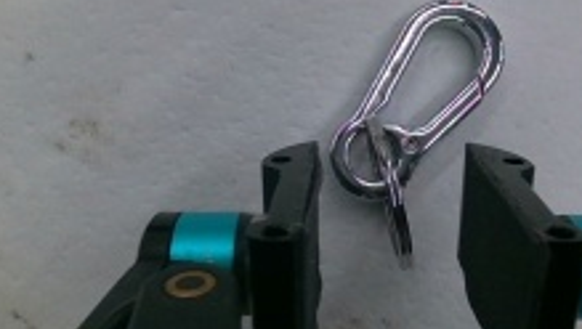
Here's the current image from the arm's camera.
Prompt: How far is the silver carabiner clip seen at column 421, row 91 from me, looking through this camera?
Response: Roughly 12.4 centimeters.

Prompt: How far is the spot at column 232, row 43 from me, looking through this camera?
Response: Roughly 12.4 centimeters.

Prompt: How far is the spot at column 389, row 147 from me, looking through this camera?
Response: Roughly 12.2 centimeters.

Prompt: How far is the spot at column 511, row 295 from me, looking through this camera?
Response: Roughly 7.7 centimeters.

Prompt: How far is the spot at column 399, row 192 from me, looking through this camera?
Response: Roughly 12.1 centimeters.

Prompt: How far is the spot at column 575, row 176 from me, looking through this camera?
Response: Roughly 12.4 centimeters.

